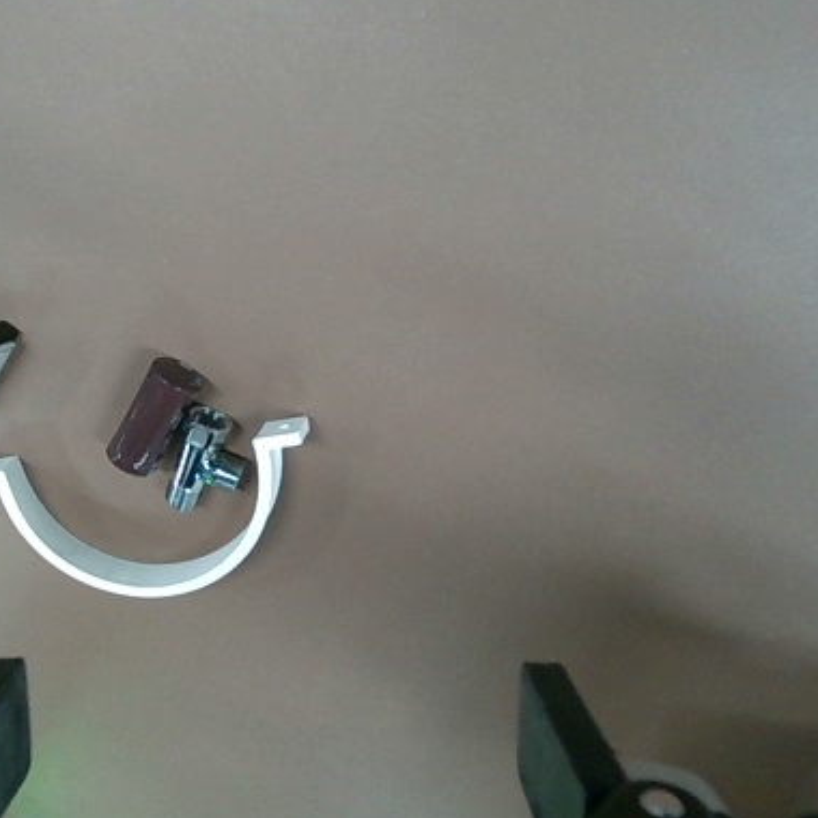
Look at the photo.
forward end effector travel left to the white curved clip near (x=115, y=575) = 31.7cm
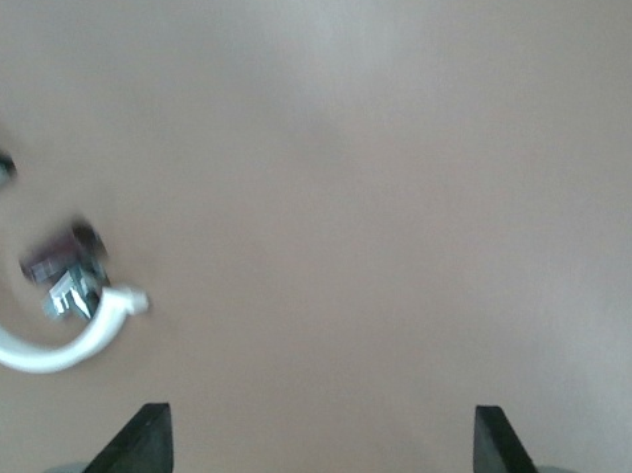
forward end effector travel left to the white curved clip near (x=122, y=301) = 25.7cm
